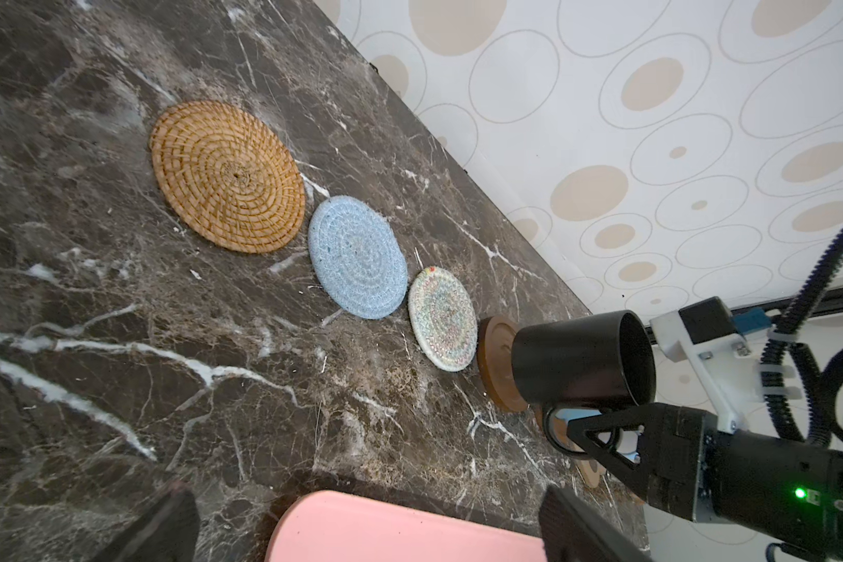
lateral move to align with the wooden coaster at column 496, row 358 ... 0.152 metres right
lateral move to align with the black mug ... 0.187 metres right
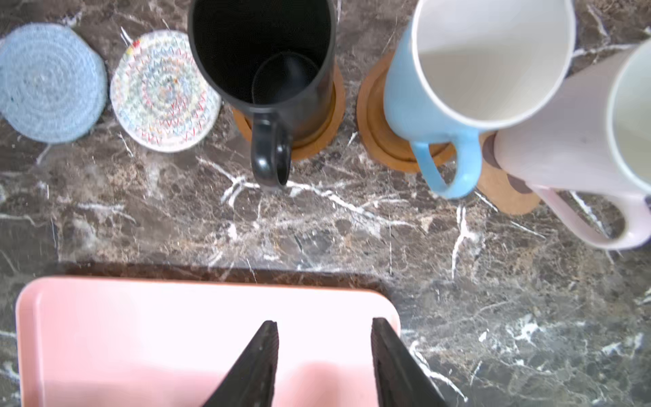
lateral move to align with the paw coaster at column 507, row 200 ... 0.183 metres right
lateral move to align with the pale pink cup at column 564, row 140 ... 0.151 metres right
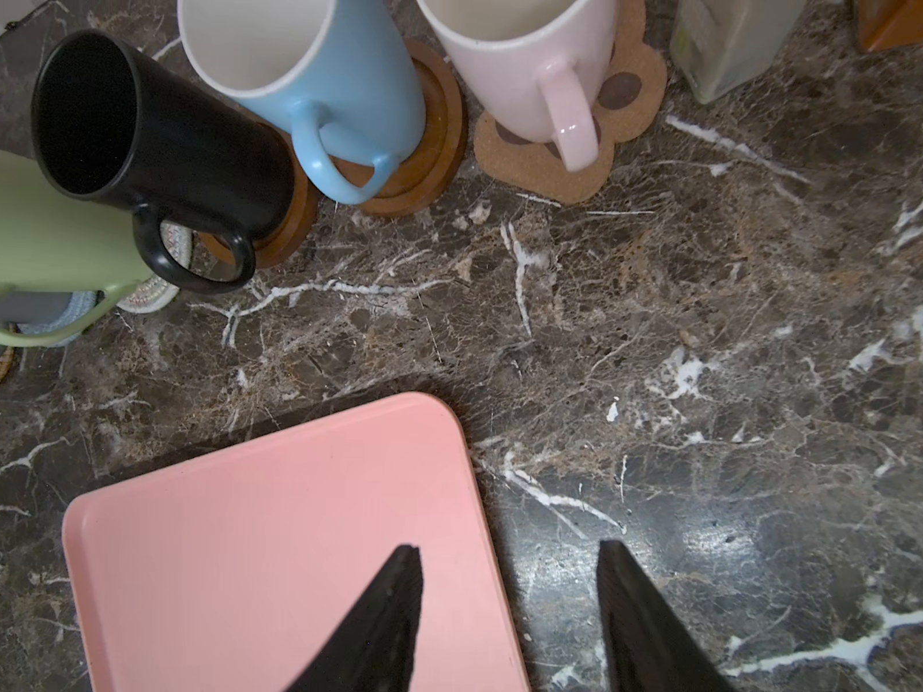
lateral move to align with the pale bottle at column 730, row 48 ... 0.103 metres right
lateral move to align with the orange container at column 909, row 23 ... 0.192 metres right
